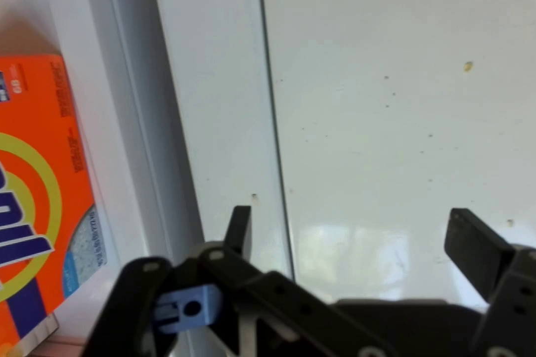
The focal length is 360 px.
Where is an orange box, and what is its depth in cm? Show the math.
Pixel: (26, 199)
Endpoints: (32, 55), (32, 329)
Size in pixels = 329 − 55 = 274 px
Actual size ≈ 23.1 cm
Distance = focal length × actual size / size in pixels = 360 × 23.1 / 274 = 30.4 cm
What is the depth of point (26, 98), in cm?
29.7
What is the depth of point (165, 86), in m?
0.38
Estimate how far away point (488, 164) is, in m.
0.28
